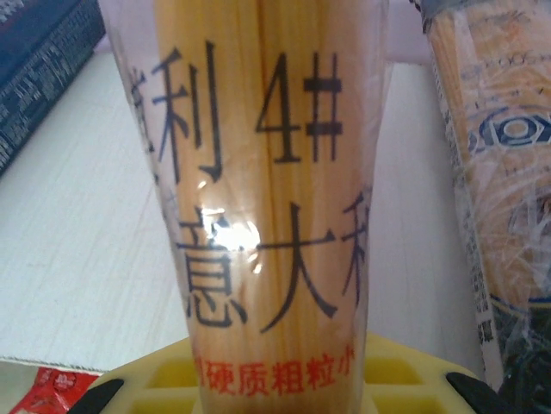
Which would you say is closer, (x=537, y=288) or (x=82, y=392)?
(x=537, y=288)

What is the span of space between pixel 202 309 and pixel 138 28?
4.4cm

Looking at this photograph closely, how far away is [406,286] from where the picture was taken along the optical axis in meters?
0.14

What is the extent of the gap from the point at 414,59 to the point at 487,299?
16.0cm

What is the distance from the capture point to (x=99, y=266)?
5.94 inches

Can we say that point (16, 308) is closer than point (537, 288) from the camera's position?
No

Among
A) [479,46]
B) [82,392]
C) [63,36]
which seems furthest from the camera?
[82,392]

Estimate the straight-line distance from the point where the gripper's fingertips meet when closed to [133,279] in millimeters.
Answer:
85

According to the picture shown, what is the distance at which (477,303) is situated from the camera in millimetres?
131

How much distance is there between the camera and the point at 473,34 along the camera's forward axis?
177mm

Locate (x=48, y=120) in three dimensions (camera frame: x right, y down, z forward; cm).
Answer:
(-14.0, -5.3, 20.3)

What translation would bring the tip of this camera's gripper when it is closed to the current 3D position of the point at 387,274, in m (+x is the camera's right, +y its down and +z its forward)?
(0.045, -0.008, 0.051)

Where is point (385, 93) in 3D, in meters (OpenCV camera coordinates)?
(0.064, -0.068, 0.200)

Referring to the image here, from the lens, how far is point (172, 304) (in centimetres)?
14.0

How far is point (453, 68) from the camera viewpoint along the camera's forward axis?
176mm

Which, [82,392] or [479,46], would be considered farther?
[82,392]

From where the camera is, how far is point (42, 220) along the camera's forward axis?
16.5 cm

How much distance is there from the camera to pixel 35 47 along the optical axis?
0.19 meters

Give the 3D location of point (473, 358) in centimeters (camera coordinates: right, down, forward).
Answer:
(7.3, 5.6, 12.4)

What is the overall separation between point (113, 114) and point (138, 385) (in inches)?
7.22

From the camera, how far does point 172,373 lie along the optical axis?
7.1 cm

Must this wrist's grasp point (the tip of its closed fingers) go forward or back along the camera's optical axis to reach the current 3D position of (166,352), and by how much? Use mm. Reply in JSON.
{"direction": "back", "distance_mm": 19}

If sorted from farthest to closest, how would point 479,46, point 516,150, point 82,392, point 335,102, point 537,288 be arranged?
1. point 82,392
2. point 479,46
3. point 516,150
4. point 537,288
5. point 335,102

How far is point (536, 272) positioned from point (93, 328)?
16.8 centimetres

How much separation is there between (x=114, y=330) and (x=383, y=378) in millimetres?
111

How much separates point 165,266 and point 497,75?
179mm

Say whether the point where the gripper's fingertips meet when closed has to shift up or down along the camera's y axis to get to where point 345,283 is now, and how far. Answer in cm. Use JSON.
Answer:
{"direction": "up", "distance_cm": 2.4}
